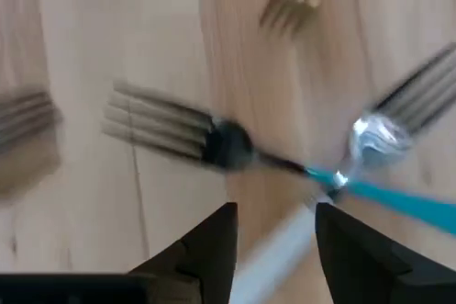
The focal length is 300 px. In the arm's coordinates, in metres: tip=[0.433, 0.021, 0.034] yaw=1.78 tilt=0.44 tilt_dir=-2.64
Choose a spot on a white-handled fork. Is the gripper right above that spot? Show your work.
White-handled fork: at (267, 264)
Spot straight below the gripper: (282, 208)
Error right in the picture: about -0.008 m
Error up in the picture: about -0.027 m
Picture right, in the arm's axes = (cos(yaw), sin(yaw)) = (cos(1.78), sin(1.78)) = (-0.208, 0.978)
Picture up, in the arm's axes = (-sin(yaw), cos(yaw)) = (-0.978, -0.208)
Move = error right * picture right + error up * picture up = -0.008 * (-0.208, 0.978) + (-0.027) * (-0.978, -0.208) = (0.028, -0.002) m
Target = tip + move = (0.433, 0.021) + (0.028, -0.002) = (0.461, 0.019) m
Distance to move = sqrt(0.028^2 + (-0.002)^2) = 0.028 m
Lined up (within 0.02 m)? 0.028 >= 0.02, so no
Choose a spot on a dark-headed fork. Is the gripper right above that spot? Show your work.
Dark-headed fork: at (164, 126)
Spot straight below the gripper: (282, 208)
Error right in the picture: about -0.059 m
Error up in the picture: about 0.040 m
Picture right, in the arm's axes = (cos(yaw), sin(yaw)) = (cos(1.78), sin(1.78)) = (-0.208, 0.978)
Picture up, in the arm's axes = (-sin(yaw), cos(yaw)) = (-0.978, -0.208)
Move = error right * picture right + error up * picture up = -0.059 * (-0.208, 0.978) + 0.040 * (-0.978, -0.208) = (-0.027, -0.066) m
Target = tip + move = (0.433, 0.021) + (-0.027, -0.066) = (0.406, -0.045) m
Distance to move = sqrt((-0.027)^2 + (-0.066)^2) = 0.071 m
Lined up (within 0.02 m)? 0.071 >= 0.02, so no
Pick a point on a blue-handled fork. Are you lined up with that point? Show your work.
Blue-handled fork: at (437, 216)
Spot straight below the gripper: (282, 208)
Error right in the picture: about 0.069 m
Error up in the picture: about -0.003 m
Picture right, in the arm's axes = (cos(yaw), sin(yaw)) = (cos(1.78), sin(1.78)) = (-0.208, 0.978)
Picture up, in the arm's axes = (-sin(yaw), cos(yaw)) = (-0.978, -0.208)
Move = error right * picture right + error up * picture up = 0.069 * (-0.208, 0.978) + (-0.003) * (-0.978, -0.208) = (-0.011, 0.068) m
Target = tip + move = (0.433, 0.021) + (-0.011, 0.068) = (0.422, 0.089) m
Distance to move = sqrt((-0.011)^2 + 0.068^2) = 0.069 m
Lined up (within 0.02 m)? 0.069 >= 0.02, so no
